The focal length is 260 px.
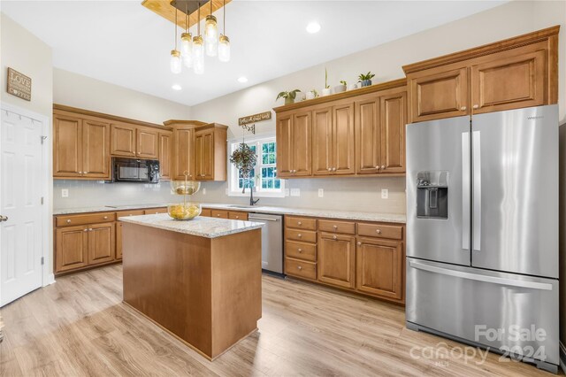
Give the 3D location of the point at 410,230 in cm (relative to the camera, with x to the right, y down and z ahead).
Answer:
(117, 38, 237)

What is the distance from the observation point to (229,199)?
525 centimetres

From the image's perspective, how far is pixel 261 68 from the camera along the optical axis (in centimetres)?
413

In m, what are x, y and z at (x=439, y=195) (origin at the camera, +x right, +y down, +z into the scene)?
(1.36, 0.06, 2.26)

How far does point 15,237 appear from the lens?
117 inches

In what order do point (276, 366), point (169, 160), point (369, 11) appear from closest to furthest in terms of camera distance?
1. point (276, 366)
2. point (369, 11)
3. point (169, 160)

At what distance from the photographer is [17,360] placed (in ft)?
6.34

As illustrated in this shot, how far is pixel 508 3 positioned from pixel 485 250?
2.62 meters

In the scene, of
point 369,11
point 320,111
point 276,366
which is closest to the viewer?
point 276,366

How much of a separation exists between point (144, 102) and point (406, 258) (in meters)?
5.45

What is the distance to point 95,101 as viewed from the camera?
4.57 m

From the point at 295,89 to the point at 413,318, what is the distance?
3.49 m

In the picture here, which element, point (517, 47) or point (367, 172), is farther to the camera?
point (367, 172)

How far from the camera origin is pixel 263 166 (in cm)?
474

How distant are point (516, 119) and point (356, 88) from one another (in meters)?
1.81

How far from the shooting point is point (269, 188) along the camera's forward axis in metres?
4.69

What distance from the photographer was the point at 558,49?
2.05 m

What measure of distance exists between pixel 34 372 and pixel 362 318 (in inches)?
104

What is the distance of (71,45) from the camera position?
3.48 metres

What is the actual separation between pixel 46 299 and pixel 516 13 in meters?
5.98

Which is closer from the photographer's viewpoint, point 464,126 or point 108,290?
point 464,126

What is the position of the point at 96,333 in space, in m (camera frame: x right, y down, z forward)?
(-1.64, 1.27, 2.28)
